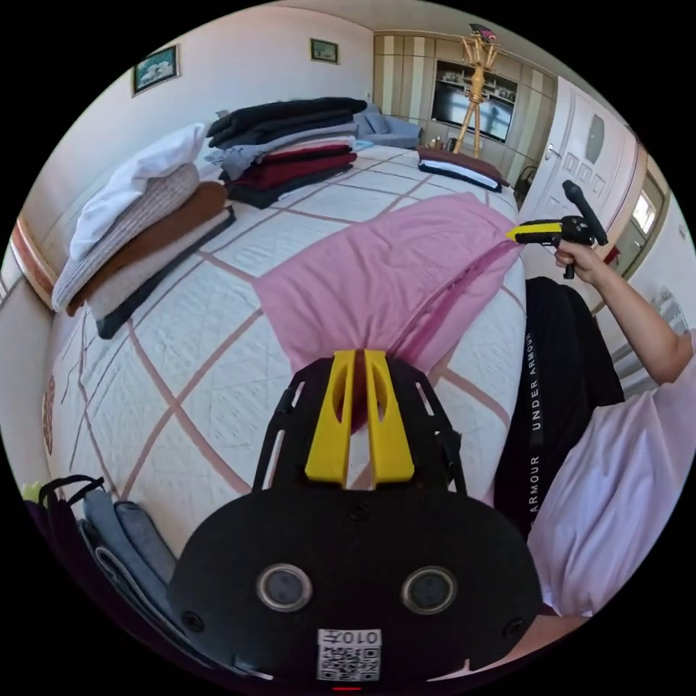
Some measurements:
1. Give me the range from the camera to the surface at <490, 359>.
(a) 0.19 m (b) 0.09 m
(a) 0.19 m
2. Roughly how far is the surface at <246, 292> from the surface at <286, 454> in the actual scene?
(a) 0.45 m (b) 0.22 m (c) 0.89 m
(b) 0.22 m
3. Which one is closer up, the surface at <246, 292> or the surface at <223, 423>?
(a) the surface at <246, 292> (b) the surface at <223, 423>
(b) the surface at <223, 423>
4. In three-dimensional space, how far apart are the surface at <420, 180> and the surface at <240, 407>?
(a) 0.67 m (b) 0.42 m (c) 0.26 m
(a) 0.67 m
5. distance camera the surface at <175, 432>
(a) 0.23 m (b) 0.15 m
(b) 0.15 m
6. Report the depth value at the surface at <420, 180>.
(a) 0.24 m (b) 0.42 m
(b) 0.42 m
7. Who's farther from the camera here, the surface at <286, 454> or the surface at <240, 407>?
(a) the surface at <240, 407> (b) the surface at <286, 454>
(a) the surface at <240, 407>
